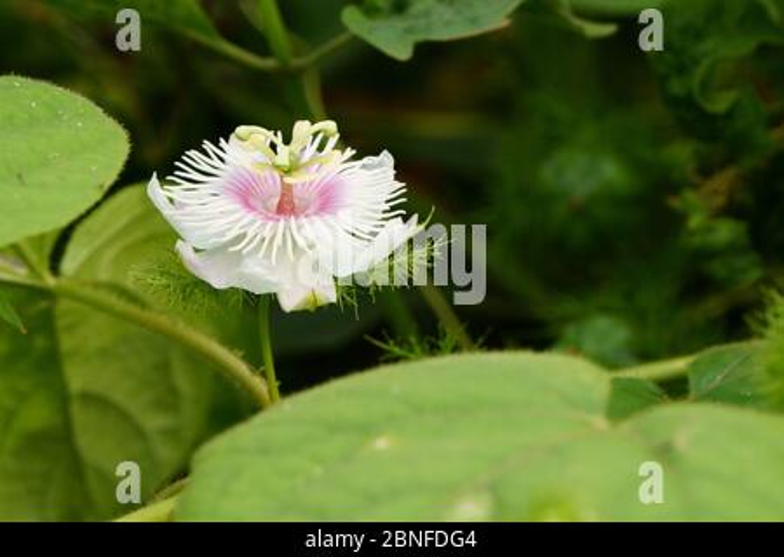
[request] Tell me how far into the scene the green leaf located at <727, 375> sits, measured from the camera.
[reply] 41.7 centimetres.
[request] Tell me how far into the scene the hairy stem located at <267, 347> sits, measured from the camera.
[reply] 40.0 centimetres.
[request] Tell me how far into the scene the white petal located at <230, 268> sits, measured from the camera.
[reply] 39.5 centimetres.
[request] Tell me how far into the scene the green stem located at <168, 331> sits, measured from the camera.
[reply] 43.6 centimetres.
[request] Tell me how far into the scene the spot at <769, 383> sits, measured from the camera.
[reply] 37.7 centimetres.
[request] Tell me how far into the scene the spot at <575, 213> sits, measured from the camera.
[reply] 53.9 centimetres.
